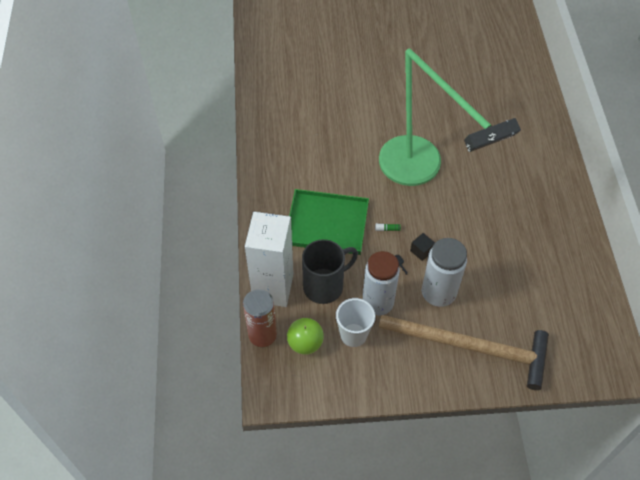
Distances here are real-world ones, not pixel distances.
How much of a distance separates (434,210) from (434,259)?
256 mm

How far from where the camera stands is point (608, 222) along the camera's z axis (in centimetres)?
161.1

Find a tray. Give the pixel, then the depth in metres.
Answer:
[328, 218], 1.636 metres

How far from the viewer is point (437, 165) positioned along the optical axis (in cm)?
169.2

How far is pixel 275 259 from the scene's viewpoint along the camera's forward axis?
1385mm

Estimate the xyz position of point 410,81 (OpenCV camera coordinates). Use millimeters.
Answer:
(177, -310, 1562)

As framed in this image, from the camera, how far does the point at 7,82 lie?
124.4 centimetres

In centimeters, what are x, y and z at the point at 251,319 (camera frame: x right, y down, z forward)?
(-11.9, 13.8, 139.0)

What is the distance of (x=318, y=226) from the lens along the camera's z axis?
64.00 inches

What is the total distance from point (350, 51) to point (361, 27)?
8.6 cm

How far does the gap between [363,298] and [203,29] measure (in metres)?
2.06

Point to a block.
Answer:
(422,246)

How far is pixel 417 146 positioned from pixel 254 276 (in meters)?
0.50

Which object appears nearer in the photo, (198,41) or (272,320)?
(272,320)

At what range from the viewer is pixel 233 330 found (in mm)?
2511

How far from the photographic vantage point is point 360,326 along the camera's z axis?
150.3cm

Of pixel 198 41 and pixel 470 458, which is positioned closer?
pixel 470 458

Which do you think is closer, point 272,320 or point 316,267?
point 272,320

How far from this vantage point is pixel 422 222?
1635 millimetres
